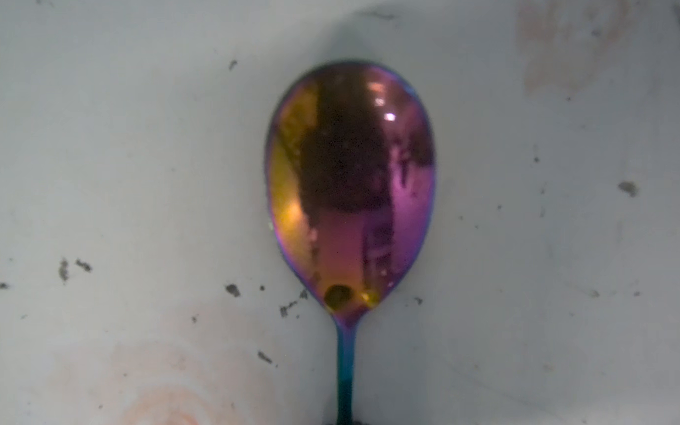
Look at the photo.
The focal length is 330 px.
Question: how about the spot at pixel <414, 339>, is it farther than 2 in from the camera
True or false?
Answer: true

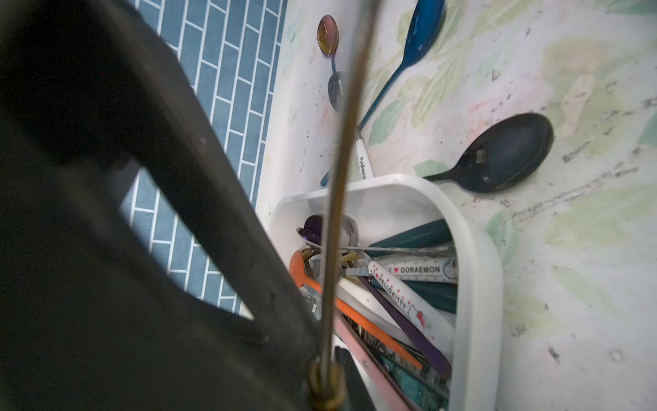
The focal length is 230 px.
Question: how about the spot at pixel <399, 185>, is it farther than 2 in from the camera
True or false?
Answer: true

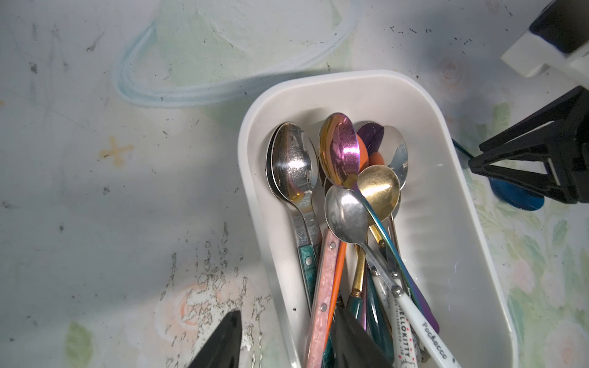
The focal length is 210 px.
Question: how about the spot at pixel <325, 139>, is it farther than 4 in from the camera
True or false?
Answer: true

